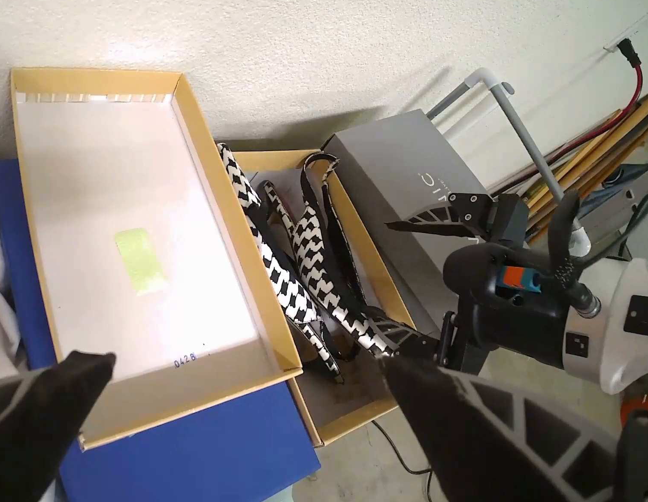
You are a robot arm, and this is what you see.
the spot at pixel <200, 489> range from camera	25 centimetres
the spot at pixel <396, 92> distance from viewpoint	61 centimetres
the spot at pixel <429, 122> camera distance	57 centimetres
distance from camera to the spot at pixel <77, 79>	30 centimetres
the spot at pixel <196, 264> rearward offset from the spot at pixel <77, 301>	6 centimetres
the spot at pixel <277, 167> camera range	46 centimetres
